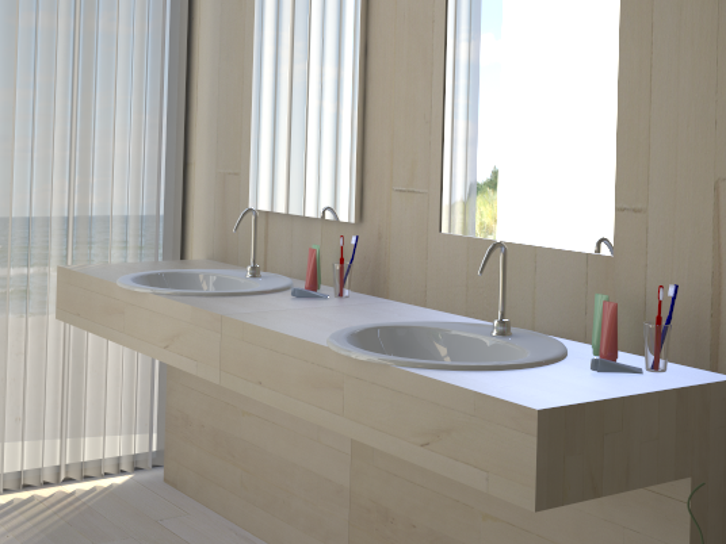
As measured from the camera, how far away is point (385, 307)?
3.26 metres

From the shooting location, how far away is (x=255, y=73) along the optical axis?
13.1 feet

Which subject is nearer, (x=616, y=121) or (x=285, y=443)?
(x=616, y=121)

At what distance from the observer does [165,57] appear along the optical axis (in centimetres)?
433

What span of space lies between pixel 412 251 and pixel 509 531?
0.84 meters

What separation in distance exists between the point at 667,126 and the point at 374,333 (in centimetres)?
85

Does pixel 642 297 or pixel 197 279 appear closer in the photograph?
pixel 642 297

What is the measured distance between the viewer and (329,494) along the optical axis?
3457mm

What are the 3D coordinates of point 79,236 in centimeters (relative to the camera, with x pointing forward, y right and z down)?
(424, -97, -13)

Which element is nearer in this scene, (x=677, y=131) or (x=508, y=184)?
(x=677, y=131)

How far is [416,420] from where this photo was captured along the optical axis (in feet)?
7.86

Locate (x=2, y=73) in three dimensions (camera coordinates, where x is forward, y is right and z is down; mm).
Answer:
(4011, -1185, -656)

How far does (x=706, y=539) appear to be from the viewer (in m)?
2.37

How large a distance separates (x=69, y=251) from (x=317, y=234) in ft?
3.23

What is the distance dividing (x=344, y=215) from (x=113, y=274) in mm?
825

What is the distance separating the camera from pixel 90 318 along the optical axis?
3856mm

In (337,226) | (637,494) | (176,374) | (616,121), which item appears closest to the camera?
(637,494)

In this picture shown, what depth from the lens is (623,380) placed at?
234 cm

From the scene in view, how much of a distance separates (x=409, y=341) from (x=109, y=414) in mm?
1815

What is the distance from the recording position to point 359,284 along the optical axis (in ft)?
11.6

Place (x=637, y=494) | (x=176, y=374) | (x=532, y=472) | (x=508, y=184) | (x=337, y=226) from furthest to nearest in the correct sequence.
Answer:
1. (x=176, y=374)
2. (x=337, y=226)
3. (x=508, y=184)
4. (x=637, y=494)
5. (x=532, y=472)

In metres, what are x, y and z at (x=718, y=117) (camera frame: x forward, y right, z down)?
(2.38, 0.72, -0.31)

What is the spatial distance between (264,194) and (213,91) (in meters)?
0.57
